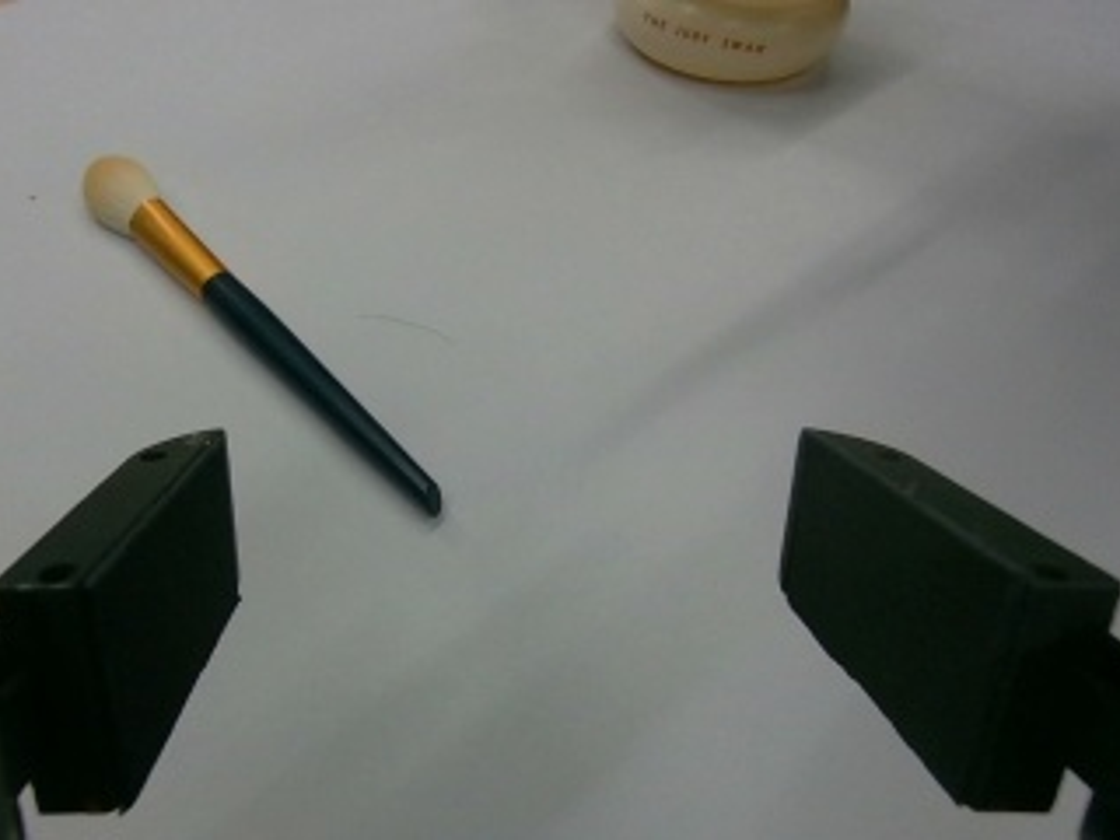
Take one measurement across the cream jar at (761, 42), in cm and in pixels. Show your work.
True size ≈ 8.6 cm
Opposite edges: (628, 42), (834, 42)
Apparent size = 834 − 628 = 206 px
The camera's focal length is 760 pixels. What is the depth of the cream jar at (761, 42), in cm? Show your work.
Depth = focal length × true size ÷ apparent size = 760 × 8.6 ÷ 206 = 31.7 cm
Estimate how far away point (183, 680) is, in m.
0.082
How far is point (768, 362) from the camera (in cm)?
23.6
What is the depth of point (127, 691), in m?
0.070
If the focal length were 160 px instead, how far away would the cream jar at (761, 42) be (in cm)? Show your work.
Depth = focal length × true size ÷ apparent size = 160 × 8.6 ÷ 206 = 6.7 cm
